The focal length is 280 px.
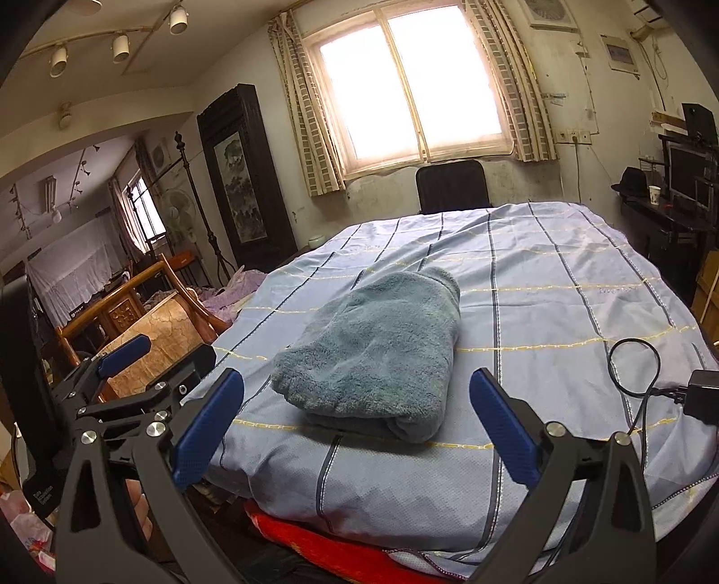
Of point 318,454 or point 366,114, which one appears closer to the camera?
point 318,454

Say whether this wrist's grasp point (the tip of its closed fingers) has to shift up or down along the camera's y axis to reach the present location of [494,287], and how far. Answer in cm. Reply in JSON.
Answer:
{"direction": "up", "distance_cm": 4.8}

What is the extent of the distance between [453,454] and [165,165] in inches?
131.95

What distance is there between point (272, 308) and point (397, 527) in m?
0.536

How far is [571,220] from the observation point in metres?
0.601

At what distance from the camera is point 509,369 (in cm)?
29.6

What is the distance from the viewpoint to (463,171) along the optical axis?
4.637ft

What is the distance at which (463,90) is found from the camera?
121.6 centimetres

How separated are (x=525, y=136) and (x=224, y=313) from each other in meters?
1.989

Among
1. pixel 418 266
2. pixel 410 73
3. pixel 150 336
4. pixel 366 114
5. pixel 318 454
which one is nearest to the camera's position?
pixel 318 454

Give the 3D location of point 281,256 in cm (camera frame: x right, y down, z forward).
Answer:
(-56.3, -28.5, 202.0)

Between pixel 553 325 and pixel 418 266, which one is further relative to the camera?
pixel 418 266

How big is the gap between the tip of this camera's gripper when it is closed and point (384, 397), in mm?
114

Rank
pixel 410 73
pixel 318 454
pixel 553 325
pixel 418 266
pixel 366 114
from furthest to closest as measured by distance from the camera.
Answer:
pixel 366 114, pixel 410 73, pixel 418 266, pixel 553 325, pixel 318 454

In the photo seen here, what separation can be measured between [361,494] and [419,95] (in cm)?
181.0

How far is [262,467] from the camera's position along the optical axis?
26.0 cm

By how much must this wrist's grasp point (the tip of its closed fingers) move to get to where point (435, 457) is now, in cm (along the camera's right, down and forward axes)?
(7.4, 11.8, 9.4)

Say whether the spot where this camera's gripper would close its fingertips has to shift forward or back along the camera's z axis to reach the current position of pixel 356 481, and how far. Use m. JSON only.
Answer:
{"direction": "forward", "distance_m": 0.093}

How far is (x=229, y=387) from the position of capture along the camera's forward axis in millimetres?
101

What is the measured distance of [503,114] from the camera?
116.3 centimetres

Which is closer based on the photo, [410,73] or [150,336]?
[150,336]

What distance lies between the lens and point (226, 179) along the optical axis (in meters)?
1.892

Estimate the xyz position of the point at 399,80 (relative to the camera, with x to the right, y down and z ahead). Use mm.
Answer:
(264, -1298, 1297)

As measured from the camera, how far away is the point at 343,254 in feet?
2.736

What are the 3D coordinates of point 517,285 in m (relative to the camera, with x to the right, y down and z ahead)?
(0.289, -0.015, 0.438)

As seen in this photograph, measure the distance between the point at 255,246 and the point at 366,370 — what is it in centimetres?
204.6

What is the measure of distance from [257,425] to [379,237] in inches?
27.66
